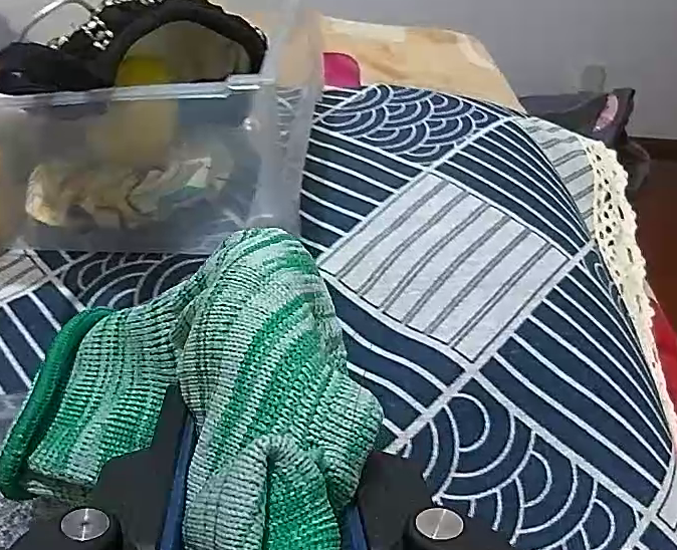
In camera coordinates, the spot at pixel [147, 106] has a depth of 0.182 meters.
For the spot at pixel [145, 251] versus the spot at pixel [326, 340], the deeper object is the spot at pixel [145, 251].
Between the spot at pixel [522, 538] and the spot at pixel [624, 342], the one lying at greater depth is the spot at pixel [624, 342].
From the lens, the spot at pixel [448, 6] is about 1.508 meters away.
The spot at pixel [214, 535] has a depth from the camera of 0.083 meters.
